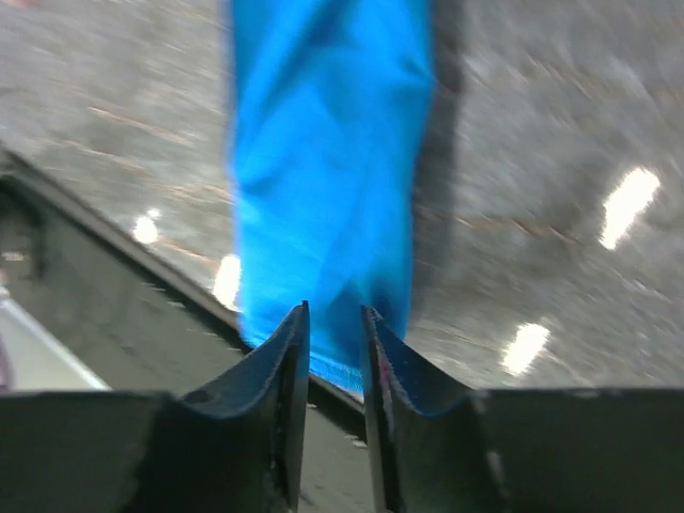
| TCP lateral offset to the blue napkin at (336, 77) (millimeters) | right 1 |
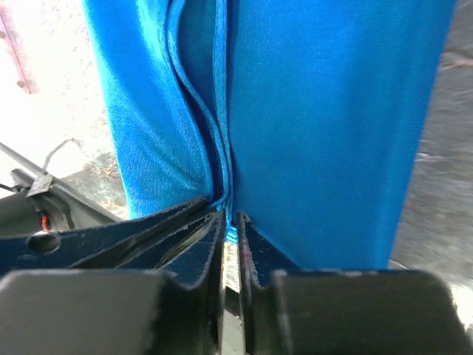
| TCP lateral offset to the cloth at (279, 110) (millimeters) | right 20 |
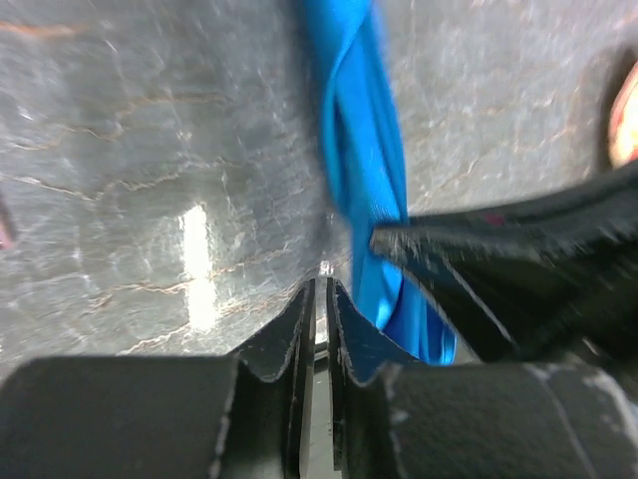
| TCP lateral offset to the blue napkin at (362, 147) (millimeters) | right 21 |
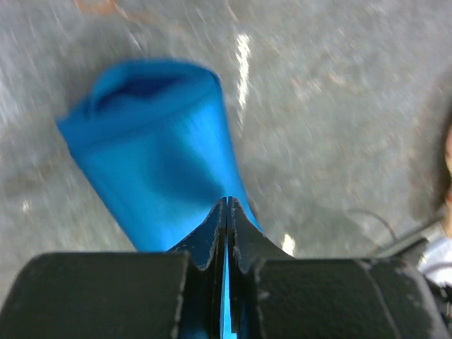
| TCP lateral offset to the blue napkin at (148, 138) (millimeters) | left 36 |
